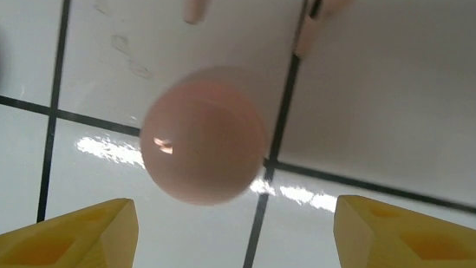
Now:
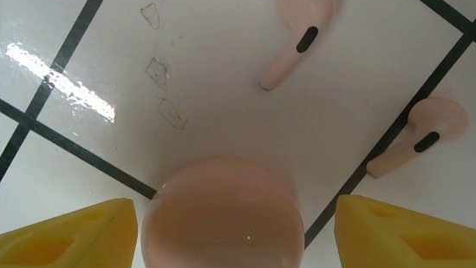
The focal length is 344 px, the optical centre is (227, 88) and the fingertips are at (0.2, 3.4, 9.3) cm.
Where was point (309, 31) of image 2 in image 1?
out of view
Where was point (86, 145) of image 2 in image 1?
[96, 115]
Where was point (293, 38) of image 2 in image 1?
out of view
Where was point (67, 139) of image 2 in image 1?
[82, 115]
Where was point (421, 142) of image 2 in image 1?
[313, 10]
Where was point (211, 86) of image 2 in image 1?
[157, 38]
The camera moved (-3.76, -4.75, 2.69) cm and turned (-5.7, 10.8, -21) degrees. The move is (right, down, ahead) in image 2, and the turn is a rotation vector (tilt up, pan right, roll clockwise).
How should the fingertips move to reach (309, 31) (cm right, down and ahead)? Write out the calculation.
Match in image 1: out of view, so can't triangulate
Depth by eye ≈ 9.0 cm
Right of the camera = (x - centre x) × depth / focal length = (309 - 227) × 9.0 / 344 = 2.1 cm
Down from the camera = (y - centre y) × depth / focal length = (31 - 88) × 9.0 / 344 = -1.5 cm
From the fingertips = (right, down, depth) - fingertips = (2.1, -1.5, 9.0) - (0.2, 3.4, 9.3) = (1.9, -4.9, -0.3) cm
Would the fingertips close on that exact spot? no
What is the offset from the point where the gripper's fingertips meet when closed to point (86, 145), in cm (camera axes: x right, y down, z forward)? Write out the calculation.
Match in image 1: (96, 115)
Lens distortion: small
Without the rotation = (96, 115) rotated by (5.7, -10.8, 21) degrees = (21, 16)
Parallax in y = 16 - 145 = -129 px
Pixels from centre = 16 - 88 = -72 px
Depth = (focal length × move down - pixels from centre × move ahead) / parallax = (344 × (-4.75) - (-72) × 2.69) / (-129) = (-1634 - (-193.68)) / (-129) = -1440.32 / (-129) = 11.2 cm
Right of the camera = (x - centre x) × depth / focal length = (86 - 227) × 11.2 / 344 = -4.6 cm
Down from the camera = (y - centre y) × depth / focal length = (145 - 88) × 11.2 / 344 = 1.9 cm
From the fingertips = (right, down, depth) - fingertips = (-4.6, 1.9, 11.2) - (0.2, 3.4, 9.3) = (-4.8, -1.5, 1.9) cm
Would the fingertips close on that exact spot? no
